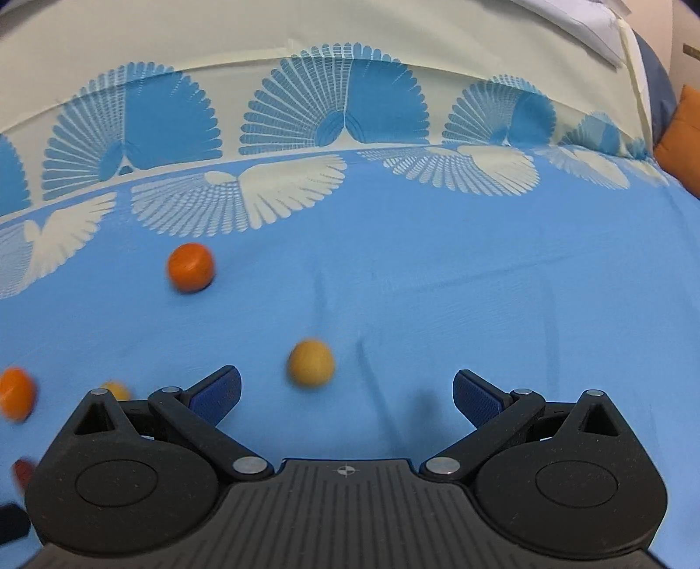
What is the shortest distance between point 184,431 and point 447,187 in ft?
1.167

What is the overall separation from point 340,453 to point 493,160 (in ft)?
1.452

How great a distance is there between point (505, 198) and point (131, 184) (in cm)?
47.1

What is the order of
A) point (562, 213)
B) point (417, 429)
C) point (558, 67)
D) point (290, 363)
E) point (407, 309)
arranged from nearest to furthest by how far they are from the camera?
point (417, 429) → point (290, 363) → point (407, 309) → point (562, 213) → point (558, 67)

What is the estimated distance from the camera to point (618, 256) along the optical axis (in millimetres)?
269

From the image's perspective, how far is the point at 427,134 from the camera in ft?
1.486

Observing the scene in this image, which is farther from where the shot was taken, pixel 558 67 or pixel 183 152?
pixel 558 67

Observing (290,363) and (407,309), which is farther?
(407,309)

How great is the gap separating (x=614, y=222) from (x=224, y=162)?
0.526m

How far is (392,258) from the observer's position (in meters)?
0.255

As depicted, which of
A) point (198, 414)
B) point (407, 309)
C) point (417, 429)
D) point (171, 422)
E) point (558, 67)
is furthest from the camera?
point (558, 67)

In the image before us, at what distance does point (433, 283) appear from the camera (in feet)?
0.770

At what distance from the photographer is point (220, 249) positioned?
26.6cm

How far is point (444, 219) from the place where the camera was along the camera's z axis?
0.984 ft

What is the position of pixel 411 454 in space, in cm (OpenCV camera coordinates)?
(3.1, 7.9, 14.6)

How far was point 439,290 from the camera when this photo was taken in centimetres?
22.9

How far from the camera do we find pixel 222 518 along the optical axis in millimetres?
41

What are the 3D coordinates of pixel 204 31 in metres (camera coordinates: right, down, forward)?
(-0.181, -0.332, 0.285)

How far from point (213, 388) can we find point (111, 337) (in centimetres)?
15.7

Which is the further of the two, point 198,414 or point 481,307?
point 481,307

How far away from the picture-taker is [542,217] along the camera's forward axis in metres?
0.313

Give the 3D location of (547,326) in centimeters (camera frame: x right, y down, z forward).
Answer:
(14.3, 2.3, 20.2)

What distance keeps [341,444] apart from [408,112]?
0.448 meters
